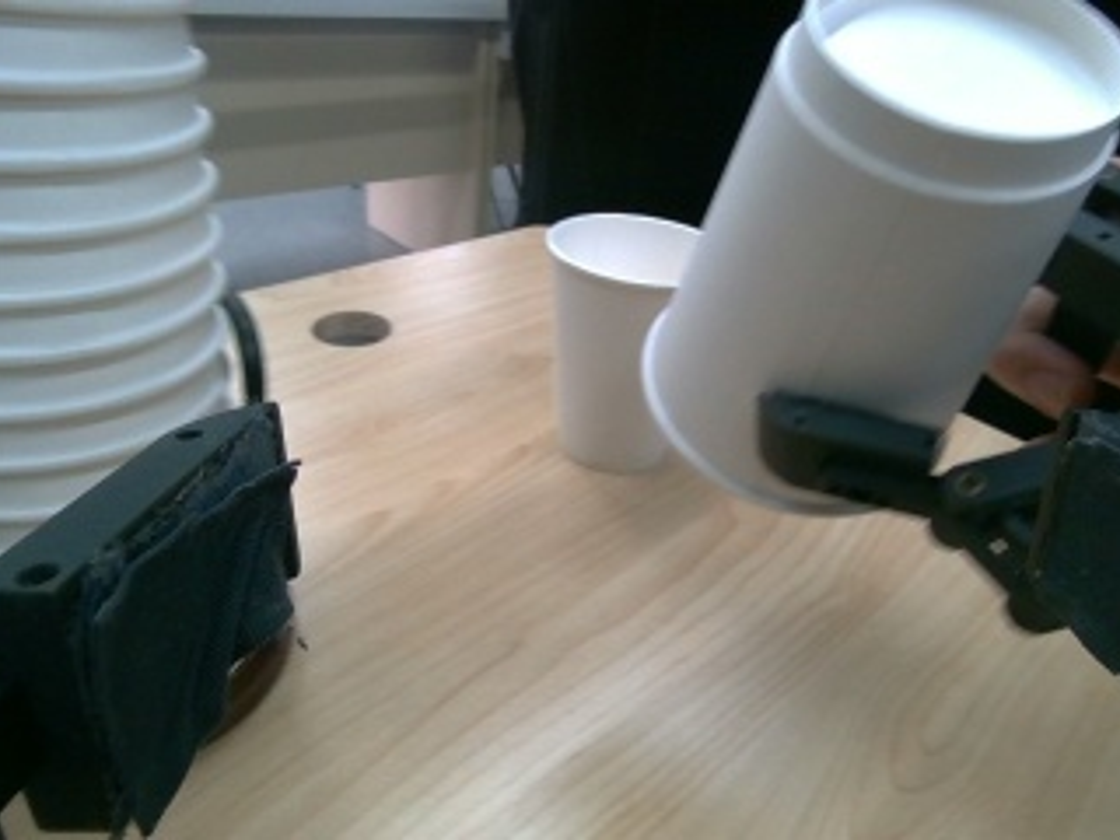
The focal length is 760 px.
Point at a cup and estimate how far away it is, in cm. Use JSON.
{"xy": [617, 253], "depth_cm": 38.3}
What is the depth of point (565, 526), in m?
0.350
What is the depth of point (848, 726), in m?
0.274
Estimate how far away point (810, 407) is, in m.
0.170
